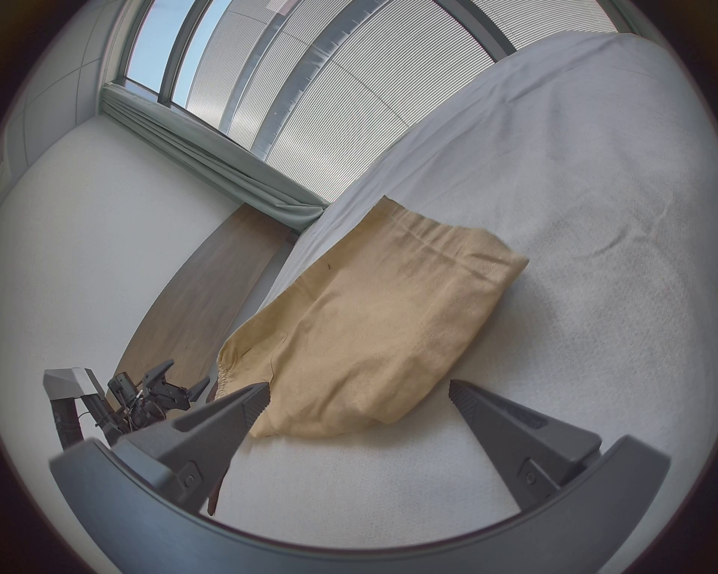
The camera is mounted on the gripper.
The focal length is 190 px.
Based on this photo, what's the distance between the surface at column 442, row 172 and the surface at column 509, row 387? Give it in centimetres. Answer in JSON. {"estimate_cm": 25.5}
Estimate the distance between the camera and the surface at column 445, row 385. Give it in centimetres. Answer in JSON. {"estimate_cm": 9.0}
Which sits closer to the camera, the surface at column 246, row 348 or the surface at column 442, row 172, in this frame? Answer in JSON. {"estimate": "surface at column 442, row 172"}
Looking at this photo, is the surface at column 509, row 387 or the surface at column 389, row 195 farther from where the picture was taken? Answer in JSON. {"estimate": "surface at column 389, row 195"}
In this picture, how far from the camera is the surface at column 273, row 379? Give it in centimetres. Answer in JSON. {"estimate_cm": 23.7}
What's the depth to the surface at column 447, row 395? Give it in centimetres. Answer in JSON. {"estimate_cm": 8.6}
